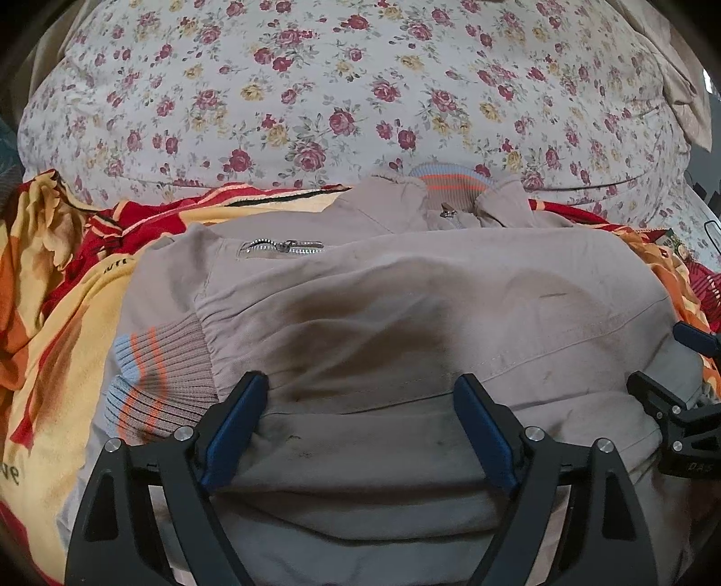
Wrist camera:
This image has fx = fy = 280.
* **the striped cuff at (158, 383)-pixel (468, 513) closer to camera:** pixel (468, 513)
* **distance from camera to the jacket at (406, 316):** 4.8 inches
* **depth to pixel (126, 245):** 8.5 inches
